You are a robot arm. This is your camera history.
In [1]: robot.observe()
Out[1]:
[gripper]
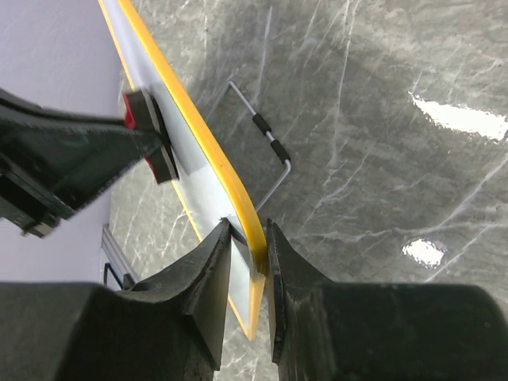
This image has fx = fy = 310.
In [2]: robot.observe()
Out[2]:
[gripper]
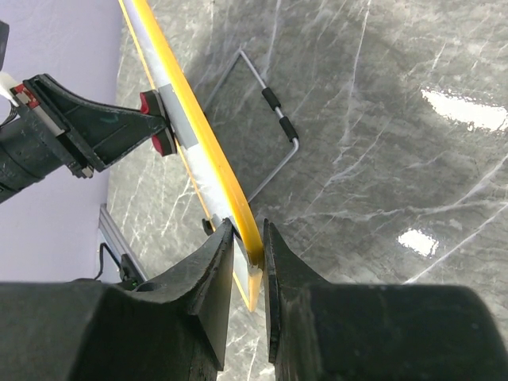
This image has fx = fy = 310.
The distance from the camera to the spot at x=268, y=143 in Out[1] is 34.5 cm.
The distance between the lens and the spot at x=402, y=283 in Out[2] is 24.8 cm.
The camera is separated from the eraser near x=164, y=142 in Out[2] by 35.1 cm.
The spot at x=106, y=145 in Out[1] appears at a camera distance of 21.7 cm.
